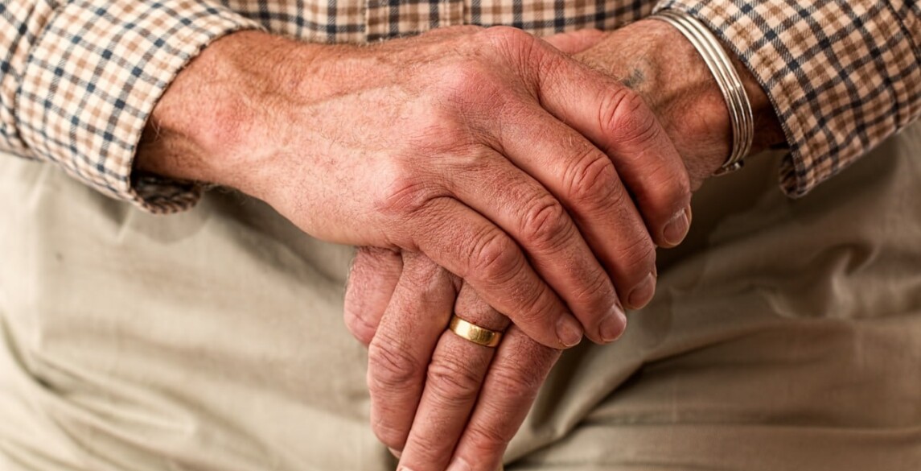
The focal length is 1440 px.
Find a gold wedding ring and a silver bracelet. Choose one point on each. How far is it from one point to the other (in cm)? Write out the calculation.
Gold wedding ring: at (474, 332), depth: about 56.8 cm
Silver bracelet: at (723, 80), depth: about 58.0 cm
Difference in the image plane: about 14.3 cm
Depth difference = 58.0 - 56.8 = 1.2 cm
Distance = sqrt(difference in the image plane^2 + depth difference^2) = sqrt(14.3^2 + 1.2^2) = 14.4 cm
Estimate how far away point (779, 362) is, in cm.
62.9
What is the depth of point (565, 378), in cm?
63.7
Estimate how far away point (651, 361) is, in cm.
63.2
